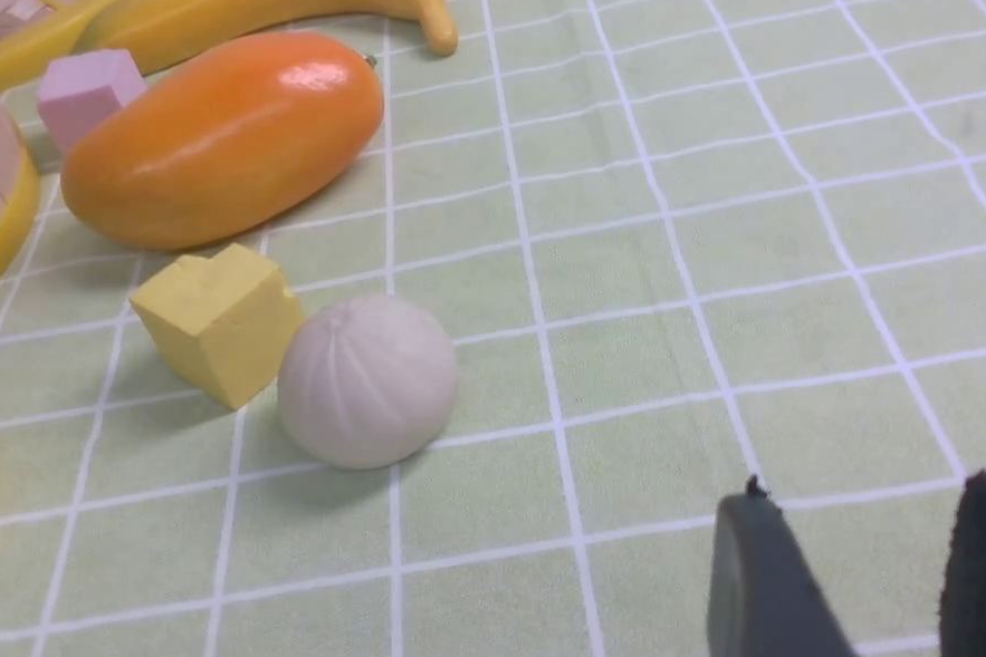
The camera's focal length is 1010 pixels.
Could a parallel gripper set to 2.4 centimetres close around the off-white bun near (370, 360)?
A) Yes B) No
B) No
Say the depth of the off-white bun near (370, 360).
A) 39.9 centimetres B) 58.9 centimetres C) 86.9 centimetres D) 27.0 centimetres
D) 27.0 centimetres
